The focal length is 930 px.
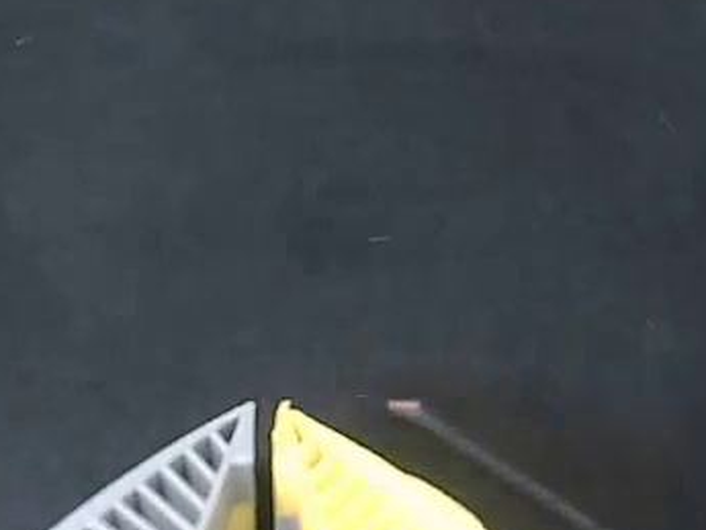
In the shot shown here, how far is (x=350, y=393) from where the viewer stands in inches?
6.11

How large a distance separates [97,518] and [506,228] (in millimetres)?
90

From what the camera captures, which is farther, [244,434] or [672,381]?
[672,381]

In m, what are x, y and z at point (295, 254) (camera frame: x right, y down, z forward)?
(-0.010, -0.002, 0.162)

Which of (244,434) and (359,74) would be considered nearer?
(244,434)

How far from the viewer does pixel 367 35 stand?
6.81 inches

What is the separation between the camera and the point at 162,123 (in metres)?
0.17

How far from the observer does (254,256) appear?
162mm

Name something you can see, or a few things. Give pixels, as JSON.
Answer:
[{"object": "cord", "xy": [582, 526]}]

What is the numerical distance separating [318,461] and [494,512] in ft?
0.15

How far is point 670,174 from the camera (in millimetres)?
165

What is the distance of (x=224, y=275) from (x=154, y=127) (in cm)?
3.1

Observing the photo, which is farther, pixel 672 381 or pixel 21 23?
pixel 21 23

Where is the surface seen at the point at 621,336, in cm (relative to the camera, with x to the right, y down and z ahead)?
(4.5, 1.2, 15.7)

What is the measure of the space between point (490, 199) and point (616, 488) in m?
0.05

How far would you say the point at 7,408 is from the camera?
0.16m

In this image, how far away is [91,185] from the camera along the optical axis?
6.55 inches

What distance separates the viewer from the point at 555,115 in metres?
0.17
